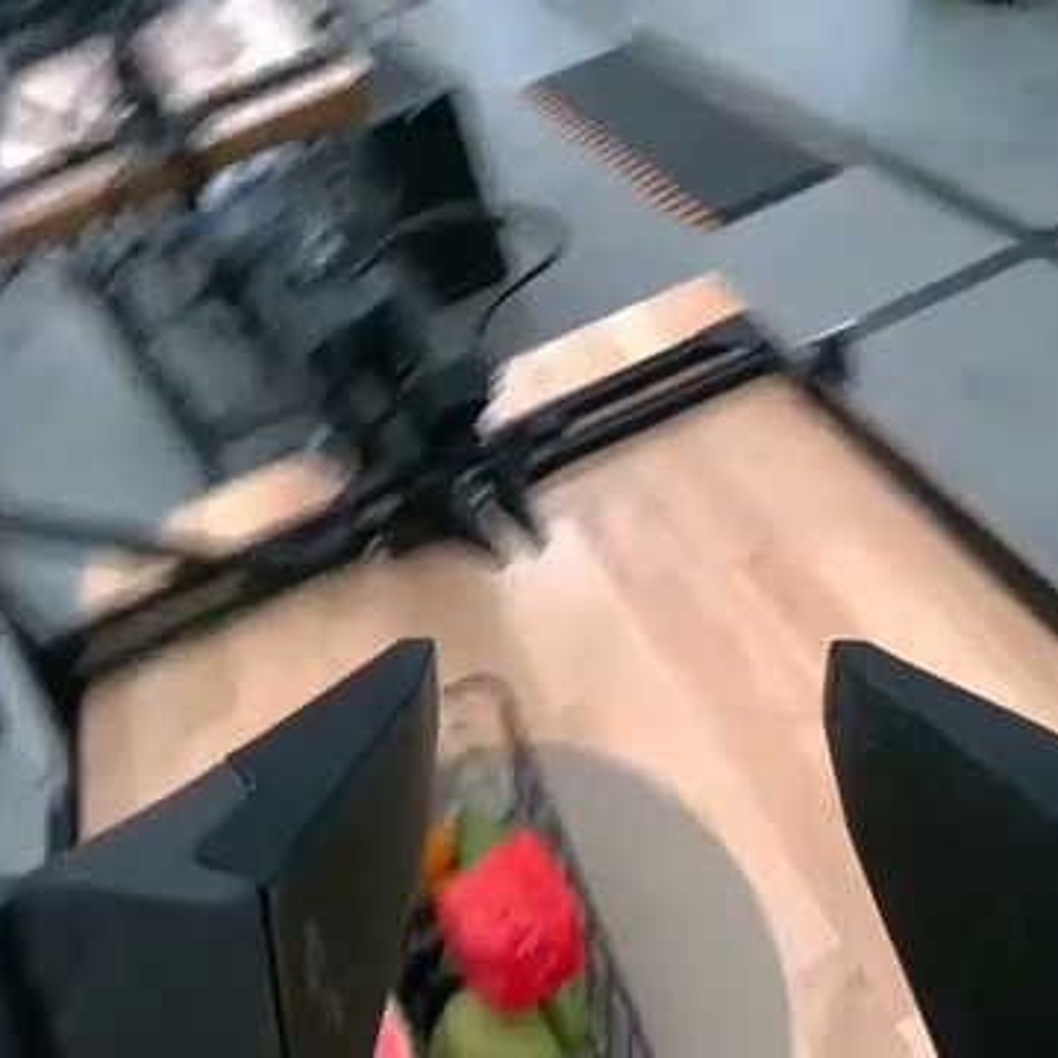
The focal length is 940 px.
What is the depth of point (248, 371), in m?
2.75
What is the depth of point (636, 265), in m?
2.77
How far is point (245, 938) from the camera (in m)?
0.06
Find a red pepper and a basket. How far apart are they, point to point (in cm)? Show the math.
Red pepper: pixel (509, 912), depth ≈ 48.2 cm
Basket: pixel (489, 753), depth ≈ 72.2 cm
Offset across the image ≈ 3.1 cm
Depth offset = 72.2 − 48.2 = 24.0 cm
Straight-line distance = √(offset across the image² + depth offset²) = √(3.1² + 24.0²) = 24.2 cm
